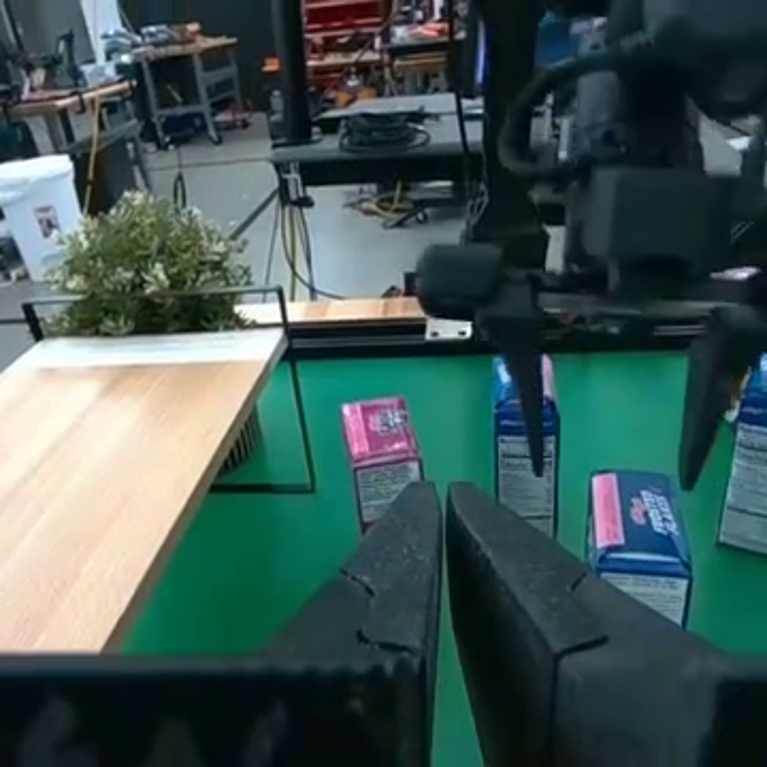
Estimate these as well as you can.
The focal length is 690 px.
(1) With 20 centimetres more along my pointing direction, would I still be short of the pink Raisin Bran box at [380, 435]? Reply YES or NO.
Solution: YES
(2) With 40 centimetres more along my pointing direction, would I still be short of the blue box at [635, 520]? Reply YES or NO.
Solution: NO
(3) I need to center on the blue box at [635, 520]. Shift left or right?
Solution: The lateral correction needed for the blue box at [635, 520] is to the right.
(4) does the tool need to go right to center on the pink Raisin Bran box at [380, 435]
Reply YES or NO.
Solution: NO
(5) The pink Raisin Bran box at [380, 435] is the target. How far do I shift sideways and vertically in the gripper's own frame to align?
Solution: The alignment correction needed for the pink Raisin Bran box at [380, 435] in the gripper's frame is 1.0 centimetres to the left and 11.1 centimetres down.
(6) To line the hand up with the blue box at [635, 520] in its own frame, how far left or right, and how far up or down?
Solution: Aligning the claw with the blue box at [635, 520] in the gripper's own frame takes 11.0 centimetres to the right and 11.3 centimetres down.
